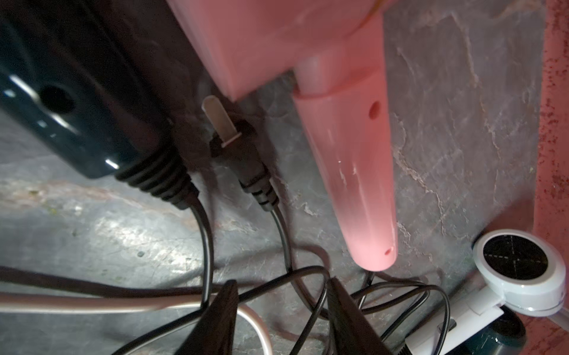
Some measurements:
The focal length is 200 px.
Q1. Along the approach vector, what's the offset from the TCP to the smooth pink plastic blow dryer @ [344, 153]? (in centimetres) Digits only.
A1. 1.0

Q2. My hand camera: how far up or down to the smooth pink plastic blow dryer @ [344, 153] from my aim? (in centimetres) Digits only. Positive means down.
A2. -6.1

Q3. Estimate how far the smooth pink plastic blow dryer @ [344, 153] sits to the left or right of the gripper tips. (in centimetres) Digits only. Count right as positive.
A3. 2.4

